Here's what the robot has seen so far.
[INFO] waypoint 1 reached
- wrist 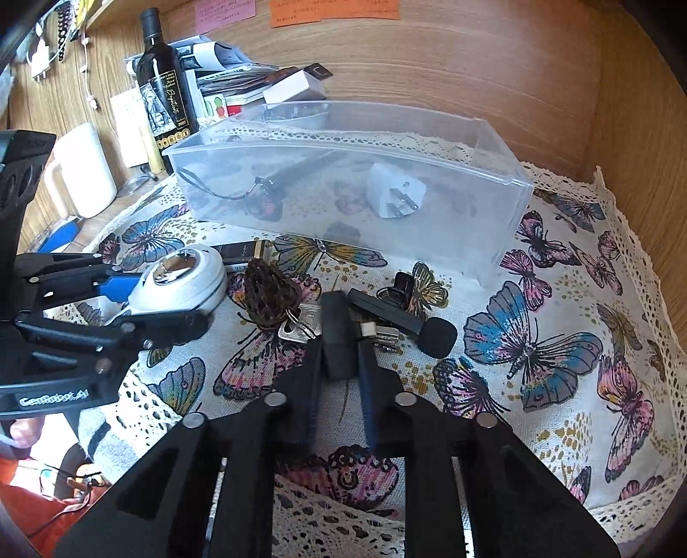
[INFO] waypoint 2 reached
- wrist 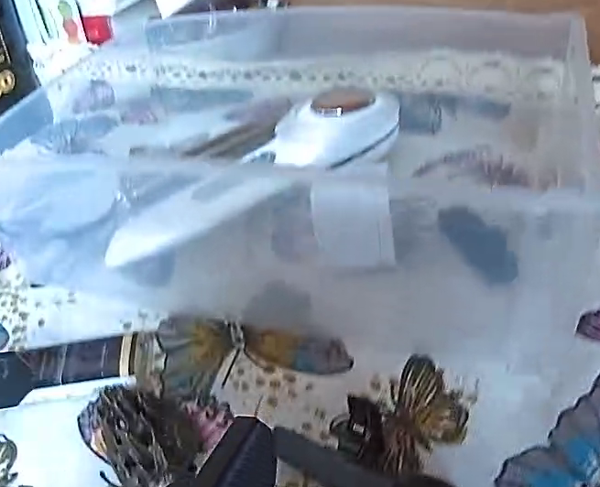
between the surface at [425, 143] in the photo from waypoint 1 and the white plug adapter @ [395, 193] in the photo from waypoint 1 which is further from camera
The surface at [425, 143] in the photo from waypoint 1

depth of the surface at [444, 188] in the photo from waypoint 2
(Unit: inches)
~5 inches

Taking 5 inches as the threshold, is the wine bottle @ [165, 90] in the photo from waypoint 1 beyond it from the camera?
Yes

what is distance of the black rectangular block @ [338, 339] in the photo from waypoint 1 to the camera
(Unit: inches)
~5 inches

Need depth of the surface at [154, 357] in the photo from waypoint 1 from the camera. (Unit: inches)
~5 inches

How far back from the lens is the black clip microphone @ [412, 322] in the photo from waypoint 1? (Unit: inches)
~5 inches

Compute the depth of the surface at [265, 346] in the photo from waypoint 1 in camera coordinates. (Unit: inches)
~5 inches

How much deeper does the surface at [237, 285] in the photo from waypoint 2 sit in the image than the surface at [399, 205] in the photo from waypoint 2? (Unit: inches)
~2 inches

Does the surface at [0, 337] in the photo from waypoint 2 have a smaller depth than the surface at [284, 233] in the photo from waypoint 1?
No

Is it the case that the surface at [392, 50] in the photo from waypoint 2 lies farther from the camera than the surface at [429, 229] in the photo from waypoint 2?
Yes

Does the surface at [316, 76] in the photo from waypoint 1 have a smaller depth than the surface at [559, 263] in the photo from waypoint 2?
No

